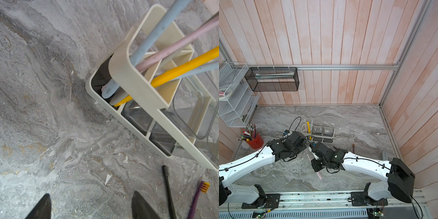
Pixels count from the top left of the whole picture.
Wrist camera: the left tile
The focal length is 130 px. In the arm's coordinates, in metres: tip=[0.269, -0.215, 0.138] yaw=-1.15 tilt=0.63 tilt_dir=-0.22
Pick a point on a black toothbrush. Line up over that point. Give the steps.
Black toothbrush: at (169, 198)
Where the gripper would land: (59, 158)
Error right in the picture ≈ 0.237 m
Error up in the picture ≈ -0.103 m
Picture right, in the arm's axes = (cos(yaw), sin(yaw)) = (cos(-1.15), sin(-1.15)) = (0.408, -0.913)
Picture up, in the arm's axes = (-sin(yaw), cos(yaw)) = (0.913, 0.408)
Move = error right * picture right + error up * picture up = 0.237 * (0.408, -0.913) + (-0.103) * (0.913, 0.408) = (0.003, -0.258) m
Goal = tip + move = (0.269, -0.215) + (0.003, -0.258) = (0.272, -0.473) m
Length of the move = sqrt(0.003^2 + (-0.258)^2) = 0.258 m
Lined up already (within 0.02 m)? 0.258 >= 0.02, so no
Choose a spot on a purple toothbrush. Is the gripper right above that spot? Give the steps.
Purple toothbrush: at (193, 208)
Where the gripper would land: (59, 158)
Error right in the picture ≈ 0.318 m
Error up in the picture ≈ -0.141 m
Picture right, in the arm's axes = (cos(yaw), sin(yaw)) = (cos(-1.15), sin(-1.15)) = (0.408, -0.913)
Picture up, in the arm's axes = (-sin(yaw), cos(yaw)) = (0.913, 0.408)
Move = error right * picture right + error up * picture up = 0.318 * (0.408, -0.913) + (-0.141) * (0.913, 0.408) = (0.001, -0.348) m
Goal = tip + move = (0.269, -0.215) + (0.001, -0.348) = (0.270, -0.563) m
Length of the move = sqrt(0.001^2 + (-0.348)^2) = 0.348 m
Lined up (within 0.02 m)? 0.348 >= 0.02, so no
